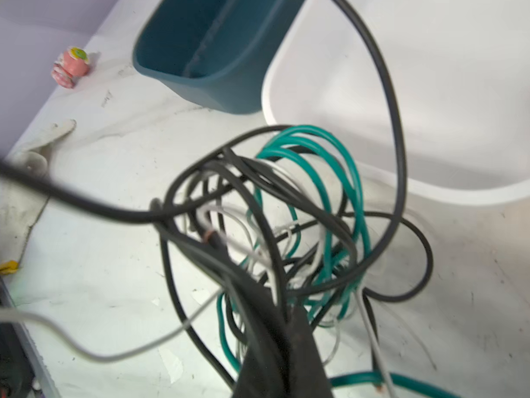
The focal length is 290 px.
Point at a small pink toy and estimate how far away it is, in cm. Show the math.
Position in the image: (72, 67)
Opposite edges: (56, 81), (85, 52)
Apparent span = sqrt((85 - 56)^2 + (81 - 52)^2) = 41 px
Physical span ≈ 6.1 cm
Distance = focal length * physical span / apparent span = 290 * 6.1 / 41 = 43.1 cm
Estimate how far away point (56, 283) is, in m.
0.30
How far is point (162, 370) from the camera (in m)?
0.21
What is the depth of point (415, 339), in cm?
15.7
